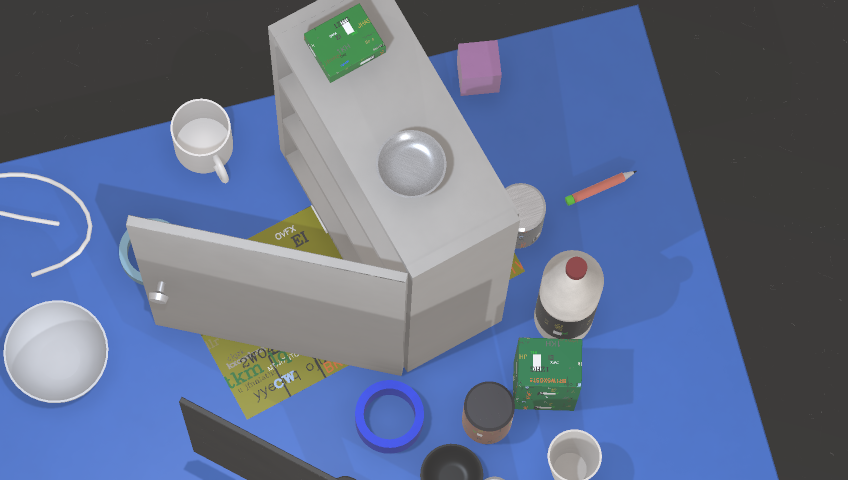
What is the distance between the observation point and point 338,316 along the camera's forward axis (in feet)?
14.422

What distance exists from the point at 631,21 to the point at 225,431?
40.44 inches

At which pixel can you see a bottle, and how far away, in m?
(568, 295), 4.468 m

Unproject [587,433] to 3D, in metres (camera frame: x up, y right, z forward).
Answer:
(-0.280, 0.236, 4.571)

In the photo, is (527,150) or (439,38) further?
(439,38)

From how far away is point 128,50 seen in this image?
551.2 cm

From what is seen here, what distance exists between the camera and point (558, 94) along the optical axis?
189.43 inches

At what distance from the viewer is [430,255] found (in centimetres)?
412.8

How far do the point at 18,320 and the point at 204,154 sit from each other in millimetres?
367

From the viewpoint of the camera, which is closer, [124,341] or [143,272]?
[143,272]

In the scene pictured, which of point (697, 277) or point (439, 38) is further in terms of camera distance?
point (439, 38)

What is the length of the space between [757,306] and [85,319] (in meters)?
1.304

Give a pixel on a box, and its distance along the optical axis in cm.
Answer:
(344, 43), 416.8 cm

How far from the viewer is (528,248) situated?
4.751 m

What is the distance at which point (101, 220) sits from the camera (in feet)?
15.587

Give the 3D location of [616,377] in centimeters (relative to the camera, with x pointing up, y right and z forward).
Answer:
(-20.5, 28.7, 470.5)

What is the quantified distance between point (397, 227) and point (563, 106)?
73.8 centimetres

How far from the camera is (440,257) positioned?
4.128 meters

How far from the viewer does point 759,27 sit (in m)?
5.542
